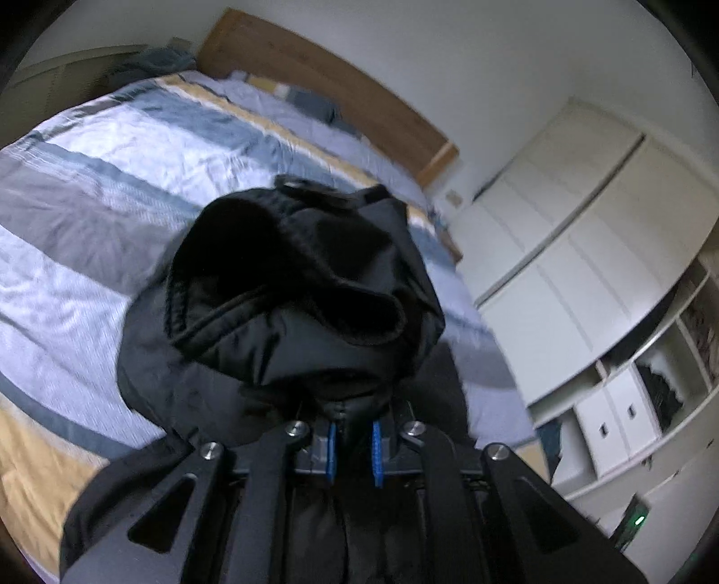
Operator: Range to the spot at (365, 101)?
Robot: roughly 1.41 m
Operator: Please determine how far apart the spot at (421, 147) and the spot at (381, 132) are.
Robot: roughly 0.32 m
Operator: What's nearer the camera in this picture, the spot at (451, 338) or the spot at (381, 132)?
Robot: the spot at (451, 338)
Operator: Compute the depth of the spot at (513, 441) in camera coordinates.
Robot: roughly 0.63 m
